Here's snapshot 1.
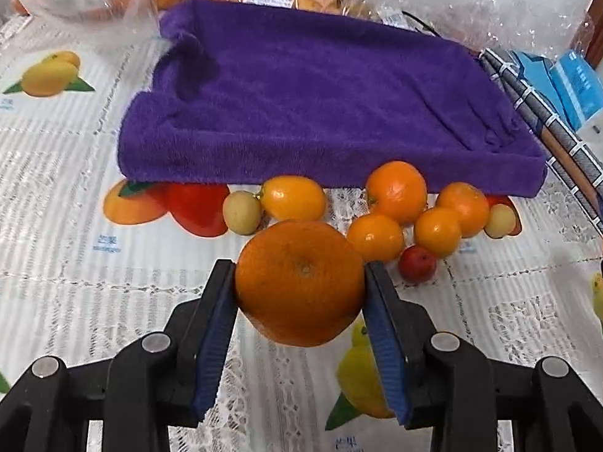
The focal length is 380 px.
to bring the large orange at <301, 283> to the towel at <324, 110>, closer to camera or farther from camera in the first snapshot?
Farther
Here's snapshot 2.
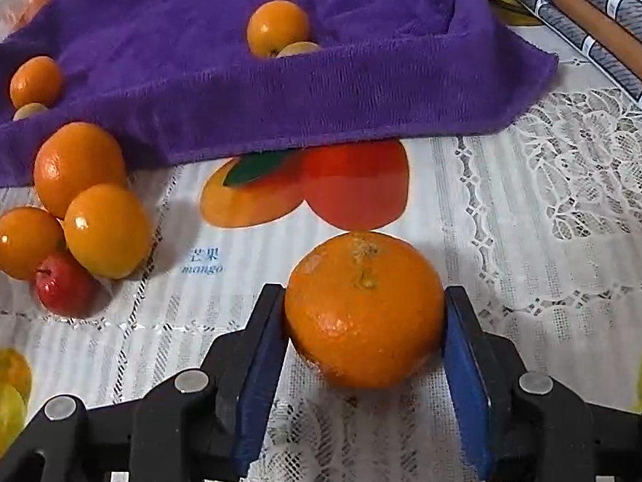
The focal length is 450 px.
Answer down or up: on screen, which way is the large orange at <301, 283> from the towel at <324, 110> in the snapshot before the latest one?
Down
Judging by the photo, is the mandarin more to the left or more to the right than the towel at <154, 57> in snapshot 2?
Right
